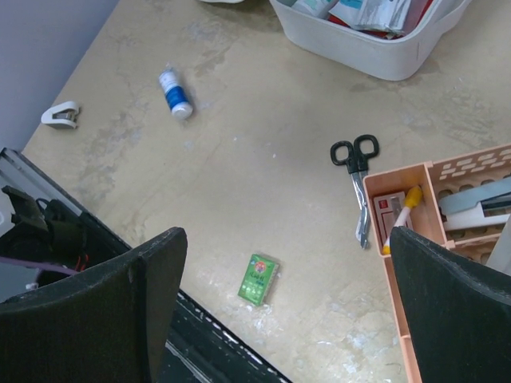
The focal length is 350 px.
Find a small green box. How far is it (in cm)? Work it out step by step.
Location: (257, 279)
Opposite edges: (249, 301), (266, 257)
Apparent span = √((266 − 249)² + (301 − 257)²) = 47 px
Real span ≈ 6.0 cm
Distance from the camera = focal length × real span ÷ apparent span = 350 × 6.0 ÷ 47 = 44.7 cm
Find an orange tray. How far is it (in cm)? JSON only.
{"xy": [425, 180], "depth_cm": 35.1}
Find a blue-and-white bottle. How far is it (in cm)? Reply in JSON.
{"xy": [173, 93], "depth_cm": 54.1}
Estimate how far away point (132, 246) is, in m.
0.537
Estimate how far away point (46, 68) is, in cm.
66.3
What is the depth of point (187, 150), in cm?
54.6
